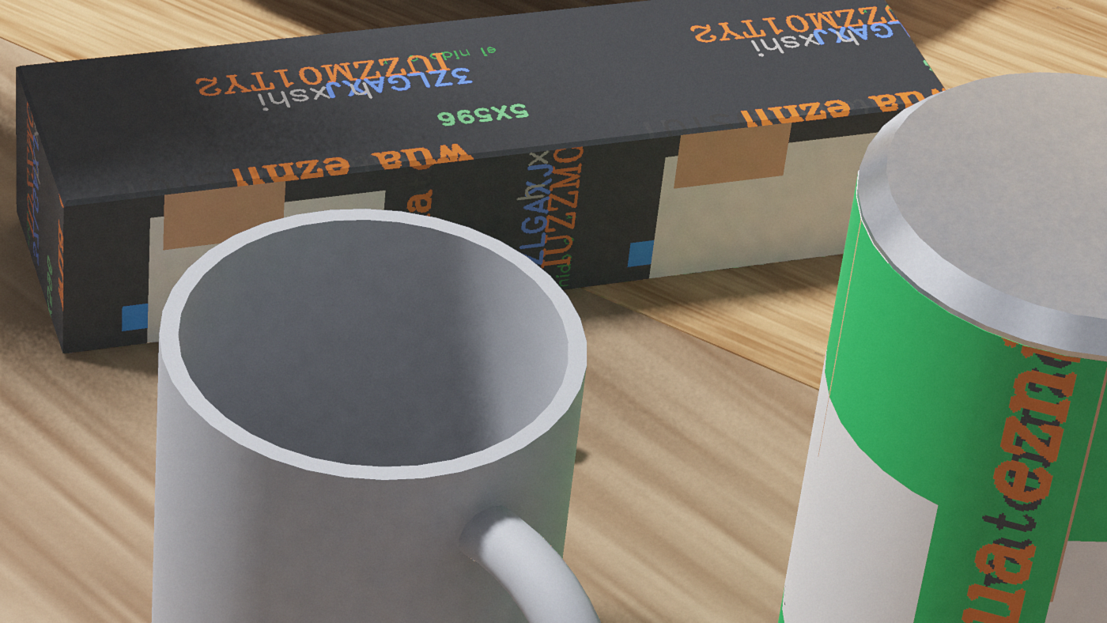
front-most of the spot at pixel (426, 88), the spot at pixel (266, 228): spot at pixel (266, 228)
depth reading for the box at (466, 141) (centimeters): 68.3
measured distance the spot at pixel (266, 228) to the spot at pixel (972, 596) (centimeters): 13.2
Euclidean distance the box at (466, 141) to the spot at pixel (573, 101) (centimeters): 2.6
